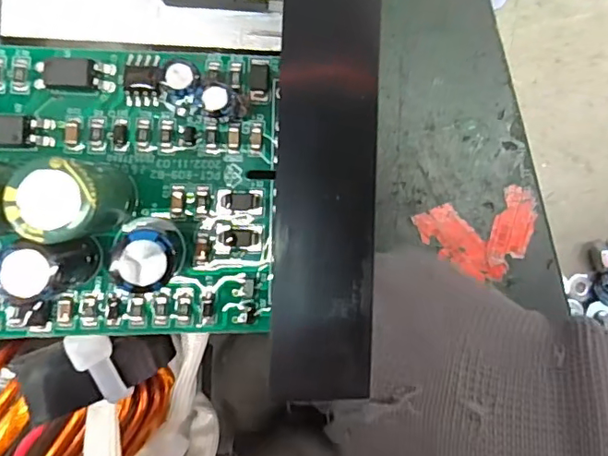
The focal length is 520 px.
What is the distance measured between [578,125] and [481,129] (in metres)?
0.13

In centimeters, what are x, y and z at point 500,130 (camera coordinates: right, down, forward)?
(9.0, -4.4, 22.3)

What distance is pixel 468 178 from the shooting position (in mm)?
225

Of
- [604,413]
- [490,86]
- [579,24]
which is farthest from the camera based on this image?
[579,24]

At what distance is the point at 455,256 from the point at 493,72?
85mm

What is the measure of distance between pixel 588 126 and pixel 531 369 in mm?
237

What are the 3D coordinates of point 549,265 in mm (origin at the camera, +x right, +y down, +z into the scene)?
(112, 17, 227)

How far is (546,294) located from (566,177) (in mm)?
119

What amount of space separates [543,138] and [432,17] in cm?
13.8

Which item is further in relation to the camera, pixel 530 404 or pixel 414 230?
pixel 414 230

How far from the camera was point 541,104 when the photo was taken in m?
0.31

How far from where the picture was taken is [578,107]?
30.8 cm

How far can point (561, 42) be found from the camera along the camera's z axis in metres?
0.30

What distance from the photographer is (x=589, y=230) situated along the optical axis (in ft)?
1.02

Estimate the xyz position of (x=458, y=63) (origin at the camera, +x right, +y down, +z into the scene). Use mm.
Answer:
(70, -75, 221)

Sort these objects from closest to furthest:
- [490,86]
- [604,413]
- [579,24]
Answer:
[604,413] → [490,86] → [579,24]

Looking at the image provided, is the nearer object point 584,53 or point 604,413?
point 604,413

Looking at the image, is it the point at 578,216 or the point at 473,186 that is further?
the point at 578,216

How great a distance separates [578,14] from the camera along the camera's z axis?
30.2 centimetres

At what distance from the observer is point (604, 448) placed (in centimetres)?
11.8

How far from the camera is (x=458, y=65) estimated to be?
0.22m

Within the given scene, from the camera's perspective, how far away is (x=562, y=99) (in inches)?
12.11

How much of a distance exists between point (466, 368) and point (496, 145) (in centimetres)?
12.4
